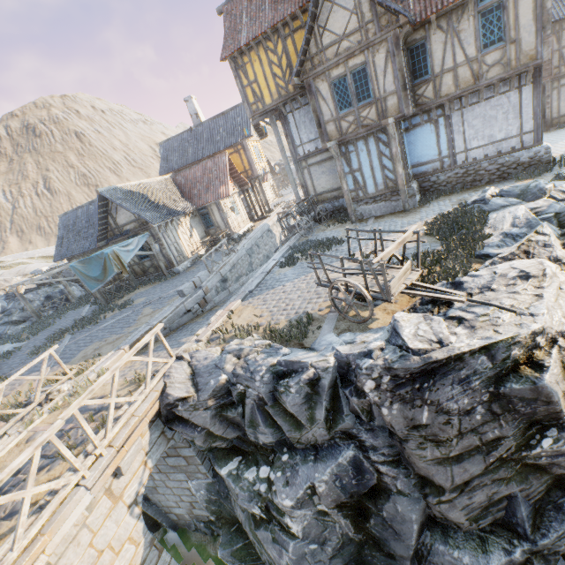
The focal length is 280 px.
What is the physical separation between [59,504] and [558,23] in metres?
29.7

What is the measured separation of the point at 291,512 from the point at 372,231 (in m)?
6.50

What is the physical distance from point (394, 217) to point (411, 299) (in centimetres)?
768

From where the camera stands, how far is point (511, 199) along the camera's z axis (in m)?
9.52

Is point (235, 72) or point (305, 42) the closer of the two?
point (305, 42)

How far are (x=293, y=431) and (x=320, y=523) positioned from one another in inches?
82.1

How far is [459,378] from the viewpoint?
15.4 ft

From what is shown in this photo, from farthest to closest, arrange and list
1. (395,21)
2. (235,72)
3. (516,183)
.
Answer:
(235,72) > (516,183) > (395,21)

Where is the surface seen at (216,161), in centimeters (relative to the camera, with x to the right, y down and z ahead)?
(-515, -943, 2211)

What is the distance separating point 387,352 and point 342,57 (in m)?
12.7

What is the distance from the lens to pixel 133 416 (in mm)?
6234

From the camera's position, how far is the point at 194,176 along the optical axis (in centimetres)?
2269

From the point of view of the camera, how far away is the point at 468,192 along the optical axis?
1280 cm

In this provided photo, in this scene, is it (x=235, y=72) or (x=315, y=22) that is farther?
(x=235, y=72)

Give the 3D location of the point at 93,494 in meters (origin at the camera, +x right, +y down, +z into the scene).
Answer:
(-3.38, 3.79, 5.05)

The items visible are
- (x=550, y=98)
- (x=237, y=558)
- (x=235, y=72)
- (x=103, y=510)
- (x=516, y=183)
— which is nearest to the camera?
(x=103, y=510)

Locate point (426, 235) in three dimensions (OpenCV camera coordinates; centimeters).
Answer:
(510, -167, 998)

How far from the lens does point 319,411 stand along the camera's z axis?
5711 millimetres

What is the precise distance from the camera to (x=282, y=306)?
352 inches

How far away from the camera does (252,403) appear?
6.39 meters

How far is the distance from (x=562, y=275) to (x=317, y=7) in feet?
43.3

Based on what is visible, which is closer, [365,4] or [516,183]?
[365,4]

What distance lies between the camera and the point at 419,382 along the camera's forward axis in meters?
4.92
